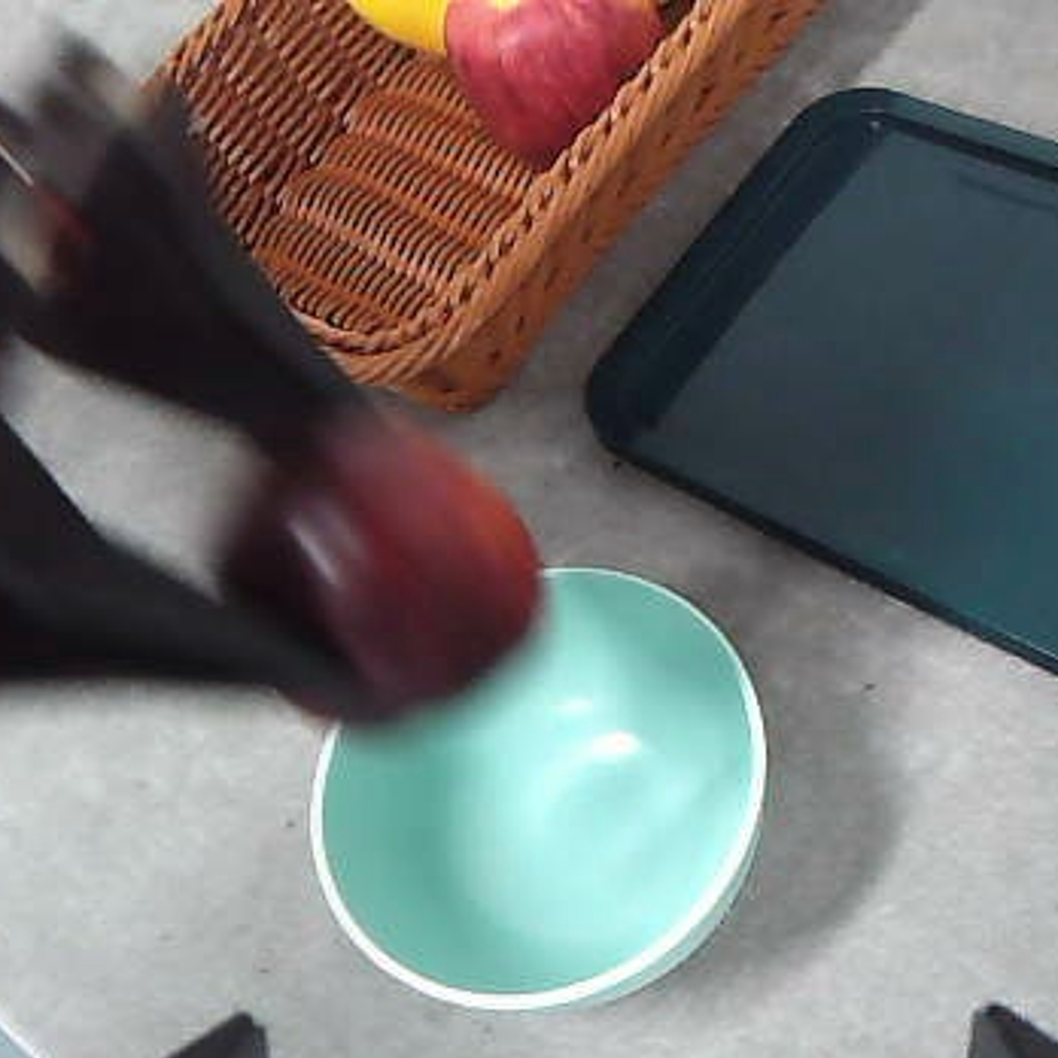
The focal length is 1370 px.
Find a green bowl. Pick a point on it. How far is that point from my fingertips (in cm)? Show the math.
Where the fingertips would meet: pixel (627, 1054), depth ≈ 12.3 cm
Green bowl: pixel (536, 843), depth ≈ 39.3 cm
Ahead = object depth - fingertip depth = 39.3 - 12.3 = 27.0 cm
Right of the fingertips ≈ -2.4 cm
Down from the fingertips ≈ 0.4 cm
Distance = √(ahead² + right² + down²) = √(27.0² + (-2.4)² + 0.4²) = 27.1 cm
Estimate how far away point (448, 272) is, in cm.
49.1
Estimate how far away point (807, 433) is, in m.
0.43
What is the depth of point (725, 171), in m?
0.49
